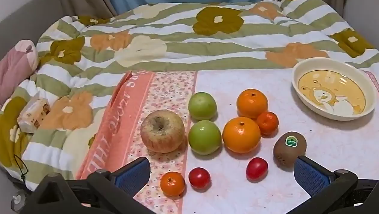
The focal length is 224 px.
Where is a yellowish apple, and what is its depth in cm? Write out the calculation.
Pixel: (163, 130)
Edges: (160, 109), (165, 153)
Size in pixels = sqrt((165 - 160)^2 + (153 - 109)^2) = 44 px
Physical size: about 7.1 cm
Distance = focal length * physical size / size in pixels = 224 * 7.1 / 44 = 36.1 cm
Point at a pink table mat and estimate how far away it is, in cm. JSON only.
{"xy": [330, 148], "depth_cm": 35.8}
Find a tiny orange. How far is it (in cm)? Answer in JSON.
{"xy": [172, 183], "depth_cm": 30.1}
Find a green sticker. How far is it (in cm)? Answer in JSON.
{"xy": [291, 141], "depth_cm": 32.9}
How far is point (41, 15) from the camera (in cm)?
99.7
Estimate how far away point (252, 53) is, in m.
0.893
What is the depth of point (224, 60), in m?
0.877
